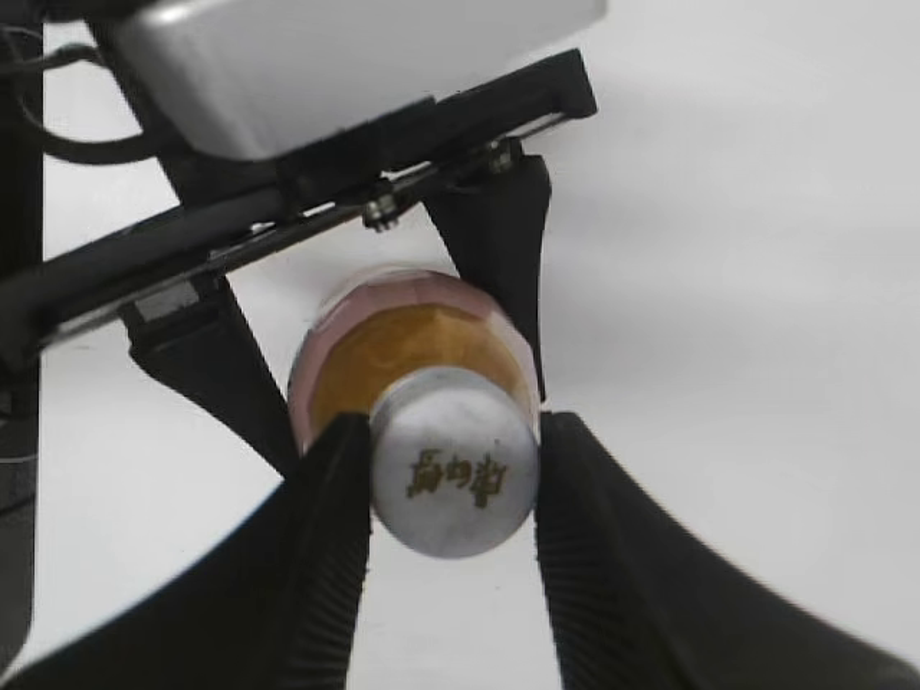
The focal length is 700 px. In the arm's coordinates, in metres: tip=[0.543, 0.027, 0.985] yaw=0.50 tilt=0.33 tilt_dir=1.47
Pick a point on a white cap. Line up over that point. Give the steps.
White cap: at (453, 475)
Going straight down, the gripper lands at: (456, 467)
Gap right in the image ~ -0.002 m
Gap up in the image ~ 0.002 m
Image right, in the arm's axes = (cos(yaw), sin(yaw)) = (cos(0.50), sin(0.50)) = (0.878, 0.479)
Image up, in the arm's axes = (-sin(yaw), cos(yaw)) = (-0.479, 0.878)
Move = gap right * image right + gap up * image up = -0.002 * (0.878, 0.479) + 0.002 * (-0.479, 0.878) = (-0.003, 0.001) m
Goal = tip + move = (0.543, 0.027) + (-0.003, 0.001) = (0.540, 0.028) m
Length of the move = sqrt((-0.003)**2 + 0.001**2) = 0.003 m
Lined up before moving (within 0.02 m)? 0.003 < 0.02, so yes
